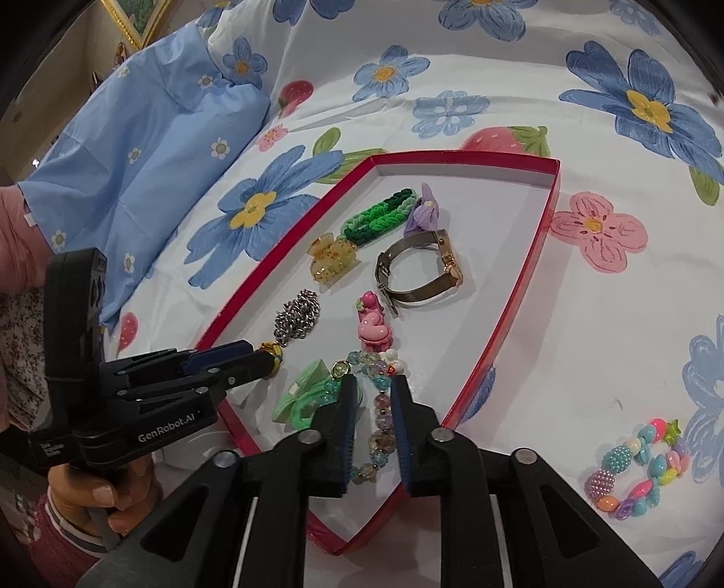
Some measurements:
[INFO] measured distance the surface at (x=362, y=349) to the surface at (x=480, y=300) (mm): 78
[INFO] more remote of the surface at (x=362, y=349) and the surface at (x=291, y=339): surface at (x=291, y=339)
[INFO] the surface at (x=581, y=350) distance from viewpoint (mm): 115
